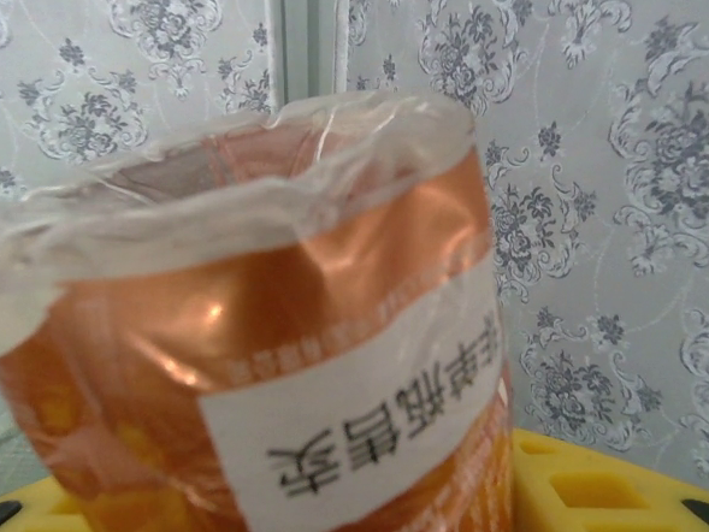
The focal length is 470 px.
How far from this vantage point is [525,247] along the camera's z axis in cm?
23.4

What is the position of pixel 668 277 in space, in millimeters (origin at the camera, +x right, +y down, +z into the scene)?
(119, 4, 178)

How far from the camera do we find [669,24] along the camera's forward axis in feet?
0.504

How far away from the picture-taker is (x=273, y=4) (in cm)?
30.4

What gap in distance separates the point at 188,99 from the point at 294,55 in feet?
0.251

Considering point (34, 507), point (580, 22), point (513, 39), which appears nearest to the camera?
point (34, 507)

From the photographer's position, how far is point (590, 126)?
0.187 m

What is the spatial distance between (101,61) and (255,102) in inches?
4.00

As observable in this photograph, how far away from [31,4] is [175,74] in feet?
0.260

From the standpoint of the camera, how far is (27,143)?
27.6 cm

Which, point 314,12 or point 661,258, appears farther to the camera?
point 314,12

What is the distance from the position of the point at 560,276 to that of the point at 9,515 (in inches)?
8.53

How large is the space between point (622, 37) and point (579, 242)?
81 mm

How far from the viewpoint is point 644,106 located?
16.7 cm

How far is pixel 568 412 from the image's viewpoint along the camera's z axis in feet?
0.795

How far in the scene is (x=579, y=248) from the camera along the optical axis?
0.208 m

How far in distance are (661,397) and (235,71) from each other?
0.307 meters

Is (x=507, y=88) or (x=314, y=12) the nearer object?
(x=507, y=88)

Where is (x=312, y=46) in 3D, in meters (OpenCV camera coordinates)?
(-0.028, -0.143, 0.306)

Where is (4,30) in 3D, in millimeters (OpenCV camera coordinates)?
(-184, -124, 243)

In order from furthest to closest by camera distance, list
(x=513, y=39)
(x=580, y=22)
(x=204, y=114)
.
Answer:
(x=204, y=114) → (x=513, y=39) → (x=580, y=22)

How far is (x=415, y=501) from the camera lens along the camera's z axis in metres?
0.039

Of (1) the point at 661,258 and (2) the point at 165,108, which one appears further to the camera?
(2) the point at 165,108
